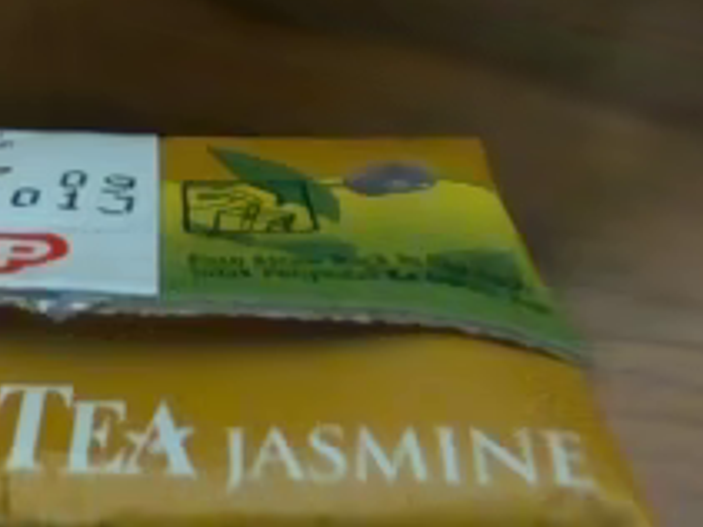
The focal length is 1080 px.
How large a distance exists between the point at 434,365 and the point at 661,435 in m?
0.074

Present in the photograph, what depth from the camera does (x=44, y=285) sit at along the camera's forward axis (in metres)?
0.064

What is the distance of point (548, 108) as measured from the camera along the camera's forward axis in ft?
0.346

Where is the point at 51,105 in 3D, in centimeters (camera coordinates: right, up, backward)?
(-2.8, 1.5, -9.7)

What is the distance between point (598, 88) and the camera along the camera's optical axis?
105 millimetres

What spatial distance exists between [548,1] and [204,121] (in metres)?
0.032

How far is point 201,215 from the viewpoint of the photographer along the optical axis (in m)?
0.073

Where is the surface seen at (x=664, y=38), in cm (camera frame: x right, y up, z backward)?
(2.7, 2.0, -10.4)

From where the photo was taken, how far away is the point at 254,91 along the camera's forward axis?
100 mm

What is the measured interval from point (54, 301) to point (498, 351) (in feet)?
0.083

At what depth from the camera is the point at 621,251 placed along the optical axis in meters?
0.116

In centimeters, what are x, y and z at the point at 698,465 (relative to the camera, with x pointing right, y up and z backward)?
(3.7, -2.2, -13.3)

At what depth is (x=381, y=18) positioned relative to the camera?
0.098 m

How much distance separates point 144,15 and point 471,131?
33mm

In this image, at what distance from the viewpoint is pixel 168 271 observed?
6.6cm

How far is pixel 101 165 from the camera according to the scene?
79mm
